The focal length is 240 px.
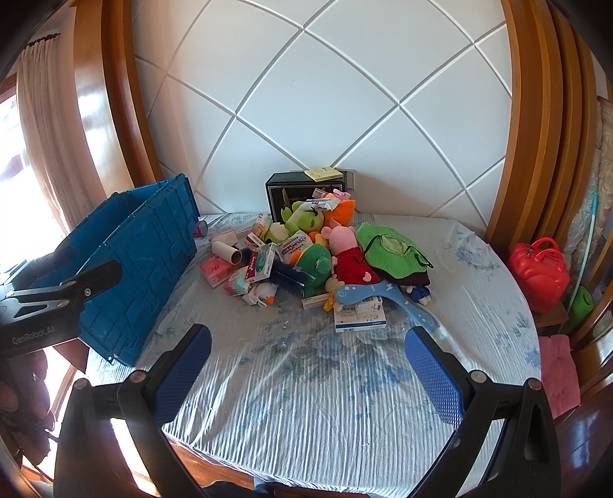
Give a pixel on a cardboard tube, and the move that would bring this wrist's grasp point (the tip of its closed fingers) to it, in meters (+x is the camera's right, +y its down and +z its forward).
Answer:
(227, 253), offset (-0.235, -0.055, 0.545)

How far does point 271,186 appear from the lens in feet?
2.671

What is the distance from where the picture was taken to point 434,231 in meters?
0.798

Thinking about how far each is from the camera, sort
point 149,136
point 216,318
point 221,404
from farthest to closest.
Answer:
point 149,136 → point 216,318 → point 221,404

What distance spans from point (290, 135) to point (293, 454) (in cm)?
95.5

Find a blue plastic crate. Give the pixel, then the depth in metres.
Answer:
(153, 261), 0.537 metres

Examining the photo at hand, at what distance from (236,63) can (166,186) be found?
0.533m

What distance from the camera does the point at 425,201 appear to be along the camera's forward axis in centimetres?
85.7

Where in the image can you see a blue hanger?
[386,292]

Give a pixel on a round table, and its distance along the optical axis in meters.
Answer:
[306,383], 0.450 meters

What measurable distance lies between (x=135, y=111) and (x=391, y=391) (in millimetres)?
1324

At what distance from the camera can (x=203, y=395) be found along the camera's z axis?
1.419ft

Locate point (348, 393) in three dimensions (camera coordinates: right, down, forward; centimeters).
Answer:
(8.7, 27.5, 42.3)

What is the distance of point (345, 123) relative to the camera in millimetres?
734

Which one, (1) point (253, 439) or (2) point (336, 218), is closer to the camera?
(1) point (253, 439)

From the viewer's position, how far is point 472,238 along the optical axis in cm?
74.5

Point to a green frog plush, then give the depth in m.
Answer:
[315,264], 0.570 m

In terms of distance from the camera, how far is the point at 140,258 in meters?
0.492

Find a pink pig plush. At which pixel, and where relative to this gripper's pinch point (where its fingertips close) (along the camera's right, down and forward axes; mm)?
(345, 248), offset (101, -64, 484)

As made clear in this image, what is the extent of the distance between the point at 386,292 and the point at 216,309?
1.521 feet

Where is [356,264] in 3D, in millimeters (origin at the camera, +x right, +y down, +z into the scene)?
(124, 14, 581)

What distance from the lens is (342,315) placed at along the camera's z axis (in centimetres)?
55.6

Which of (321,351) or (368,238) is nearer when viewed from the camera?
(321,351)
